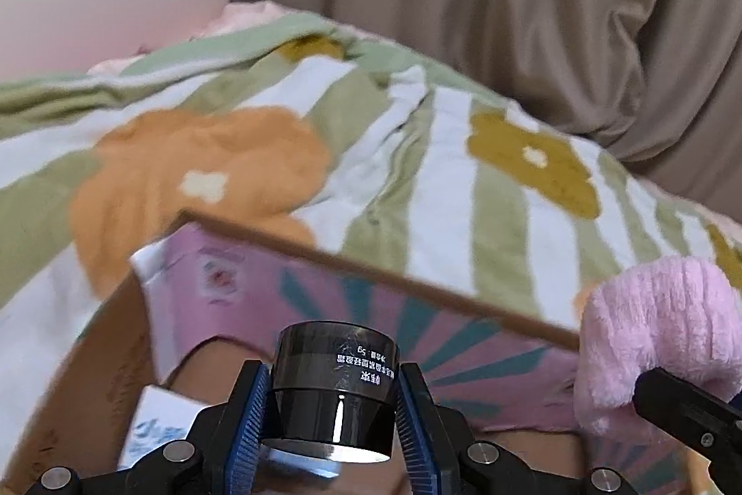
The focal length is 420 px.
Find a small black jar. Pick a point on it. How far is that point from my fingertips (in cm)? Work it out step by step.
Where the fingertips would meet: at (330, 376), depth ≈ 13.1 cm
Small black jar: at (335, 397), depth ≈ 9.6 cm
Ahead = object depth - fingertip depth = 9.6 - 13.1 = -3.5 cm
Right of the fingertips ≈ 0.1 cm
Down from the fingertips ≈ -0.4 cm
Straight-line distance = √(ahead² + right² + down²) = √((-3.5)² + 0.1² + (-0.4)²) = 3.5 cm
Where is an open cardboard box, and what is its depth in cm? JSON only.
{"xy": [113, 368], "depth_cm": 17.8}
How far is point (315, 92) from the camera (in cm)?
46.6
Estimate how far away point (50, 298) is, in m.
0.23
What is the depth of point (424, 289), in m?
0.21
